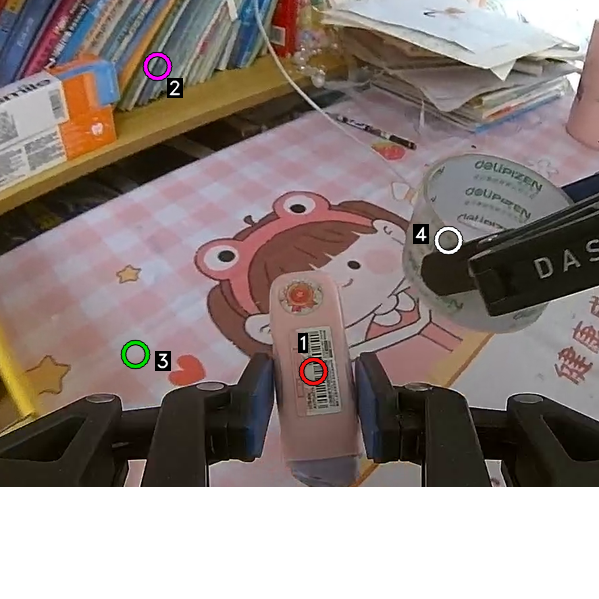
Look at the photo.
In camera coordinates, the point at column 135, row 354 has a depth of 32.6 centimeters.
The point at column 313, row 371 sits 14.5 centimeters from the camera.
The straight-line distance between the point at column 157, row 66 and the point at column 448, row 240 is 44.0 centimeters.
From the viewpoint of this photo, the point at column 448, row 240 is 20.1 centimeters away.
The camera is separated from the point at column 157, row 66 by 52.6 centimeters.
